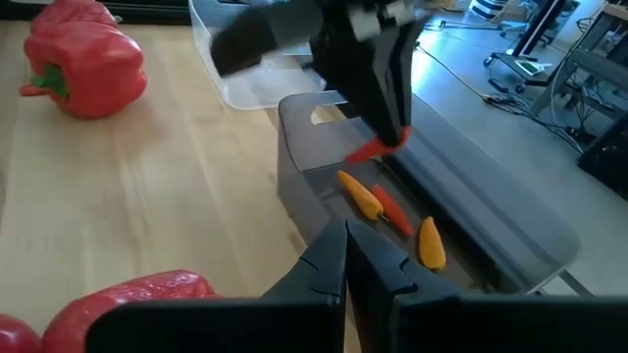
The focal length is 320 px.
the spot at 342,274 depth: 0.068 m.
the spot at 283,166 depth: 0.248 m.
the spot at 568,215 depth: 1.783 m.
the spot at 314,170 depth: 0.307 m.
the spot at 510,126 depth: 2.411 m.
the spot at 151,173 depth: 0.268 m.
